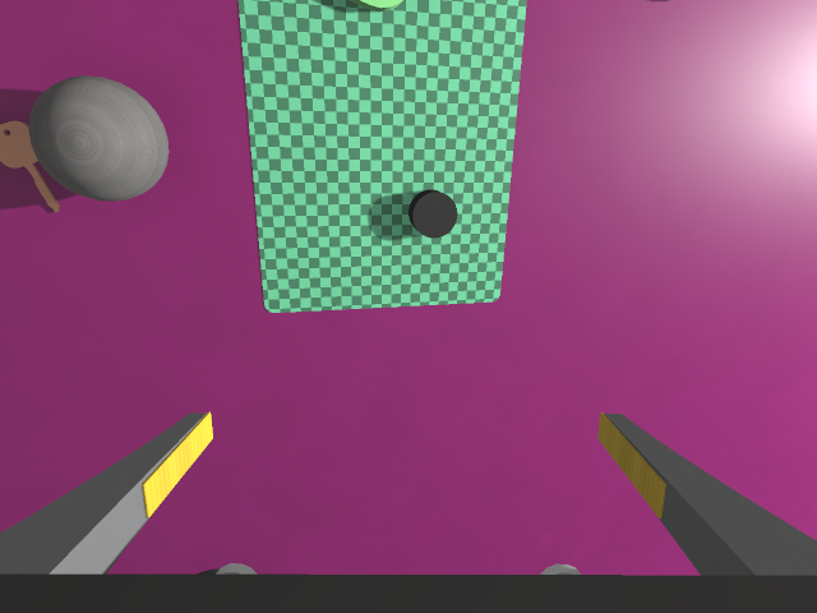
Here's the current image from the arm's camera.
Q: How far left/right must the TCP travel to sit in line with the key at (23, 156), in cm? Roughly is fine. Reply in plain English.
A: The arm's lateral step to align the jaws with the key at (23, 156) is 26 cm to the left.
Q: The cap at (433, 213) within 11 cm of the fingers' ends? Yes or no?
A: no
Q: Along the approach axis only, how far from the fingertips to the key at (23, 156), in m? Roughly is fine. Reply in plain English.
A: The fingertips would draw even with the key at (23, 156) after a forward move of 0.22 m.
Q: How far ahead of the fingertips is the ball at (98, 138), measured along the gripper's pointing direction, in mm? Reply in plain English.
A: The approach-axis offset between the TCP and the ball at (98, 138) is 170 mm.
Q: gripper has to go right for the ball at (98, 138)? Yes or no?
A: no
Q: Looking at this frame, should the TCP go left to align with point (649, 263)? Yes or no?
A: no
